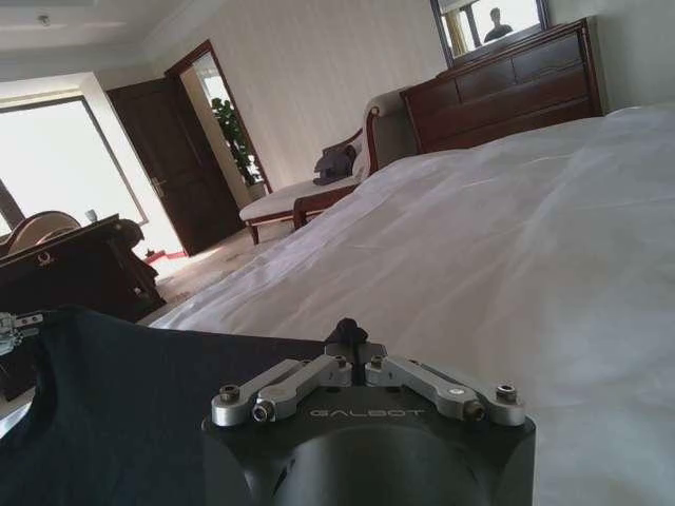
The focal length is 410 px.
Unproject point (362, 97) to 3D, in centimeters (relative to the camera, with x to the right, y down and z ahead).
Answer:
(25.4, -138.5, 356.0)

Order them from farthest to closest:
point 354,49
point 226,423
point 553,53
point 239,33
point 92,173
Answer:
point 92,173
point 239,33
point 354,49
point 553,53
point 226,423

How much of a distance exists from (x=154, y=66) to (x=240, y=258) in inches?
108.71

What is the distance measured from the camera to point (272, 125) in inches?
168.05

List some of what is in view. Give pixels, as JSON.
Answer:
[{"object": "dark T-shirt", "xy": [127, 412]}]

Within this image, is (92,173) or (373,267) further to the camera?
(92,173)

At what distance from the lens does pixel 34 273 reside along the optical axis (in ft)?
8.922

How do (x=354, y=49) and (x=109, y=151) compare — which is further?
(x=109, y=151)

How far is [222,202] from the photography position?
523.3 centimetres

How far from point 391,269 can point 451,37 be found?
2.905 metres

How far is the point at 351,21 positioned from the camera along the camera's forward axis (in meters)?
3.319

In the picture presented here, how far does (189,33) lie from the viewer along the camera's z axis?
170.97 inches

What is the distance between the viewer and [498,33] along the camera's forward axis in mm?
2758

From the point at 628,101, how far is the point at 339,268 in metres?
2.813

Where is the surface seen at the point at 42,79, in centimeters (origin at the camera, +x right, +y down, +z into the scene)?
(-287.5, -176.4, 403.9)

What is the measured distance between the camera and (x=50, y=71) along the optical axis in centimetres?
404.6

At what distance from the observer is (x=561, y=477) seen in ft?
0.810

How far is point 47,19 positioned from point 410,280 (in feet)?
14.310
